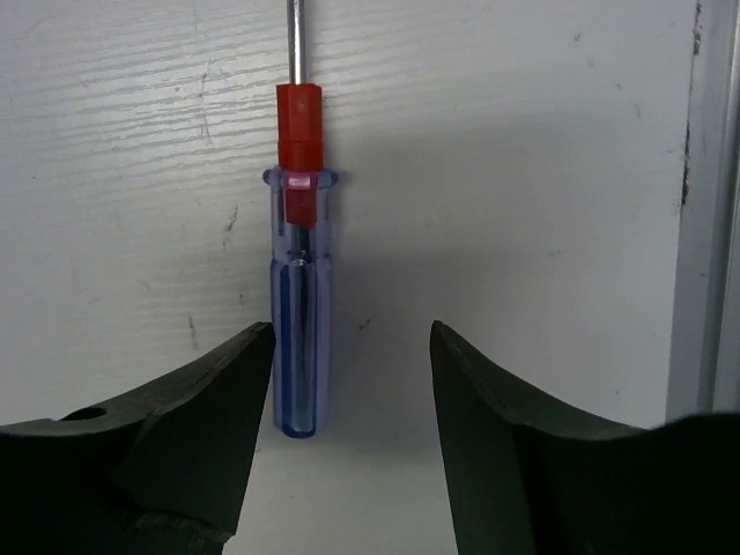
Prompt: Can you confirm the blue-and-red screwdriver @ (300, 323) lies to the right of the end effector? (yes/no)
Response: no

